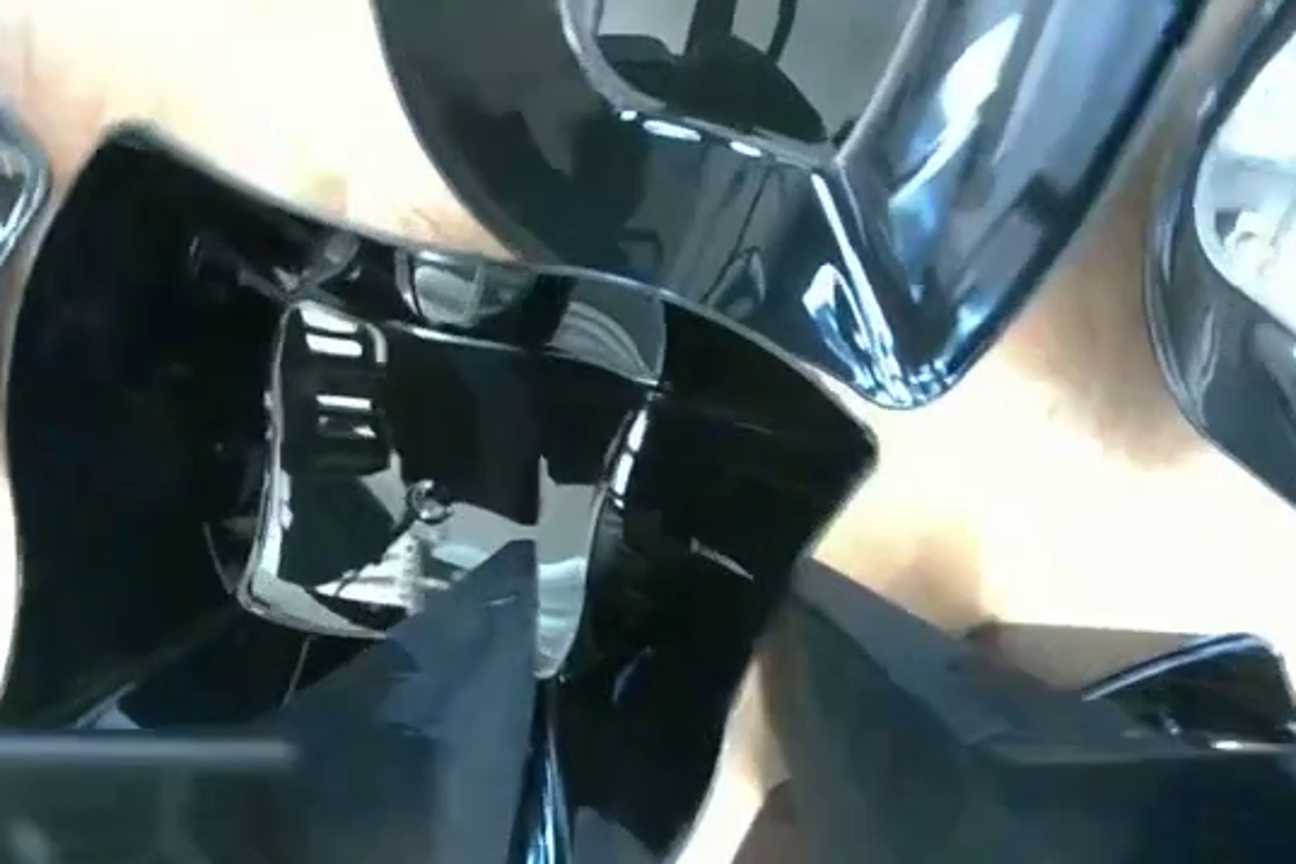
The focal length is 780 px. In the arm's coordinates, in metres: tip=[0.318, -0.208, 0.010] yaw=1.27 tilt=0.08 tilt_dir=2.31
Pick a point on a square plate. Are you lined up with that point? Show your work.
Square plate: pixel (399, 457)
Where the gripper would land: (619, 573)
Gap right in the picture ~ -0.030 m
Gap up in the picture ~ 0.018 m
Picture right, in the arm's axes = (cos(yaw), sin(yaw)) = (cos(1.27), sin(1.27)) = (0.296, 0.955)
Picture up, in the arm's axes = (-sin(yaw), cos(yaw)) = (-0.955, 0.296)
Move = gap right * picture right + gap up * picture up = -0.030 * (0.296, 0.955) + 0.018 * (-0.955, 0.296) = (-0.026, -0.023) m
Target = tip + move = (0.318, -0.208) + (-0.026, -0.023) = (0.292, -0.231) m
Length of the move = sqrt((-0.026)**2 + (-0.023)**2) = 0.035 m
Lined up (within 0.02 m)? 0.035 >= 0.02, so no
